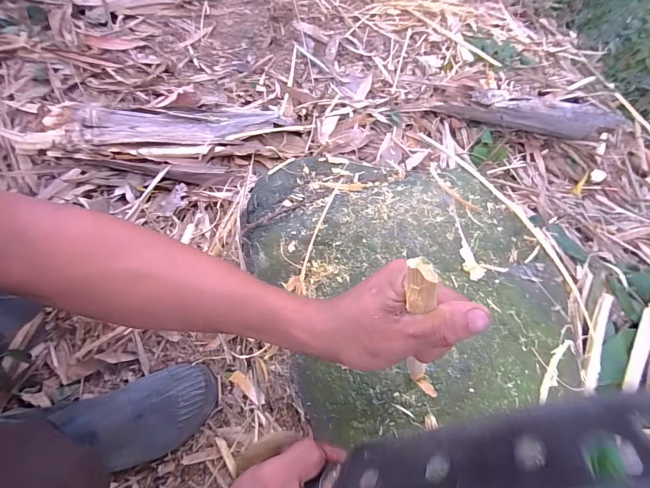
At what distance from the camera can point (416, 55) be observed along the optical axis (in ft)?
3.519

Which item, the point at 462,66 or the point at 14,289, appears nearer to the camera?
the point at 14,289

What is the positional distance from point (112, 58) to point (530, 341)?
3.573ft

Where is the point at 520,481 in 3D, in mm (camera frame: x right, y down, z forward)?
(92, 112, 160)

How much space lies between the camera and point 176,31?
3.128ft

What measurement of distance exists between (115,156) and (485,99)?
0.953 meters

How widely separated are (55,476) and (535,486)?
260mm

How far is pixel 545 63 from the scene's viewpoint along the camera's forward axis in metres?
1.072

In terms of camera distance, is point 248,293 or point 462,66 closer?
point 248,293

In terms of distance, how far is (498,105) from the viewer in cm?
92.9

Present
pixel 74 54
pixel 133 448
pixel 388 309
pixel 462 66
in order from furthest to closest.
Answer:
1. pixel 462 66
2. pixel 74 54
3. pixel 133 448
4. pixel 388 309

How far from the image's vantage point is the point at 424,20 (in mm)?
1120

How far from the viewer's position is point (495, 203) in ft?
1.543

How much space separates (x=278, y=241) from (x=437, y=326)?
0.291 metres

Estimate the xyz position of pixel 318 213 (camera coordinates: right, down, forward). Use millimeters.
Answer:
(-8, -40, 446)

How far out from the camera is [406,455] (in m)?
0.225

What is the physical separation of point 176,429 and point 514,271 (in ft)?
1.592

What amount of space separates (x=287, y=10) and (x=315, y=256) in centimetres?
96.6

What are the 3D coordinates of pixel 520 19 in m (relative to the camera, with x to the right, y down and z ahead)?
(0.684, -0.782, 1.184)

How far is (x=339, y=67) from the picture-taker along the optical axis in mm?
1032

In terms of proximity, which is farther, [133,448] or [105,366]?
[105,366]

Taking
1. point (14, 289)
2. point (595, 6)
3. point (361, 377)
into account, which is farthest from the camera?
point (595, 6)

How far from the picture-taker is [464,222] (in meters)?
0.431
